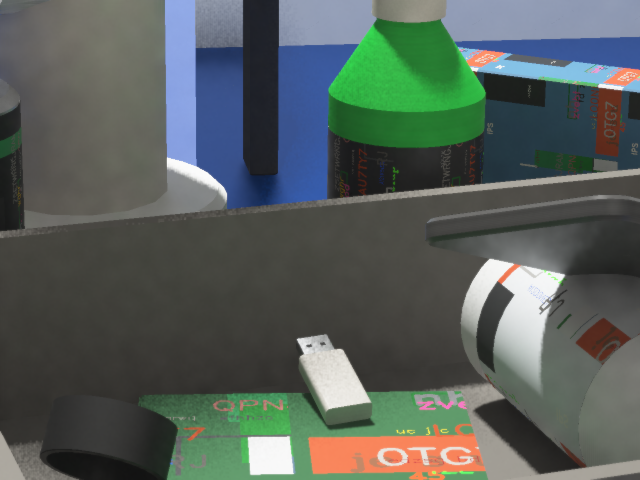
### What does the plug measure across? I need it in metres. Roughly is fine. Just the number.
0.02

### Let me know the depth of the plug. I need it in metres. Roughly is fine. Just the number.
0.78

